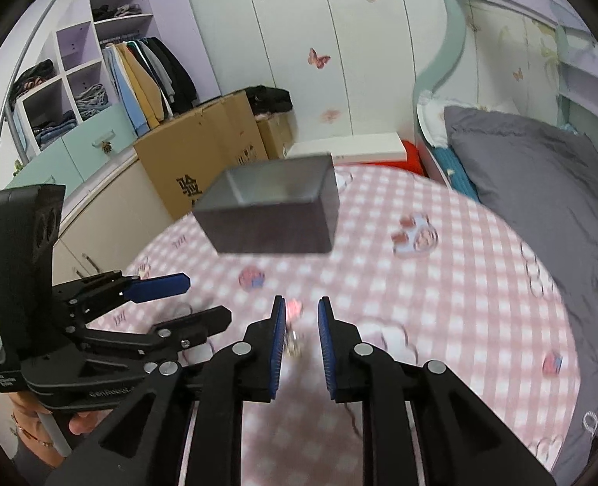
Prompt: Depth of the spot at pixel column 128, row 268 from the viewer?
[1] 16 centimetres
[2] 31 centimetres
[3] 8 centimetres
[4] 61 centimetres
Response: [2]

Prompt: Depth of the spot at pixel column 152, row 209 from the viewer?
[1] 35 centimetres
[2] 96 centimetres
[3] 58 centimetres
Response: [2]

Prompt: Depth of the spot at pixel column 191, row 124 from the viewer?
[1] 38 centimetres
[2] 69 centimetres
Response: [2]

